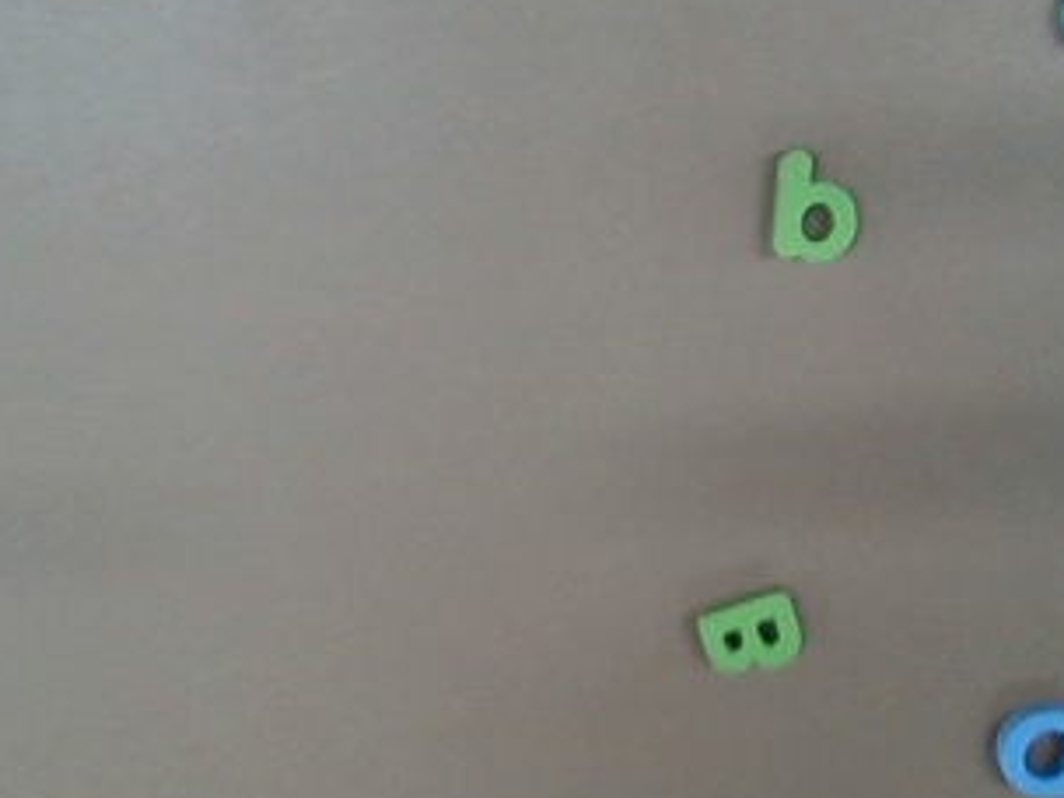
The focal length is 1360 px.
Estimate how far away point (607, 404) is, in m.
0.437
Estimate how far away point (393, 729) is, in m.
0.462
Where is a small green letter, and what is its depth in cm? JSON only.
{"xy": [750, 631], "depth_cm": 44.9}
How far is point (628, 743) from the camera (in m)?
0.466
